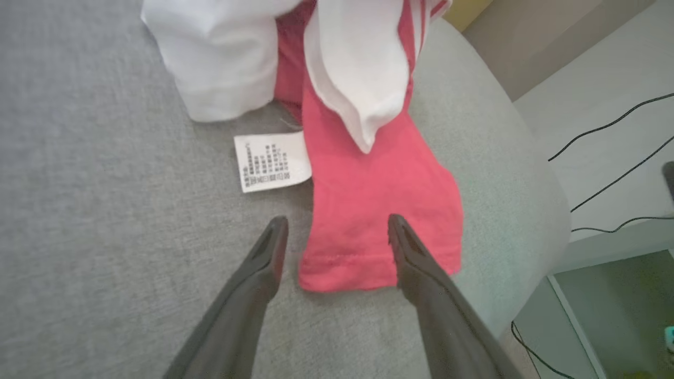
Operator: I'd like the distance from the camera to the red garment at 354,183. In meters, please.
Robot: 0.138 meters
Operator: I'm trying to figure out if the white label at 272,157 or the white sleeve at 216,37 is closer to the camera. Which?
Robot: The white sleeve
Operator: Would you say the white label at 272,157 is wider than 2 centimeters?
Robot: Yes
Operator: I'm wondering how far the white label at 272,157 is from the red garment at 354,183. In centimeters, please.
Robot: 4.5 centimeters
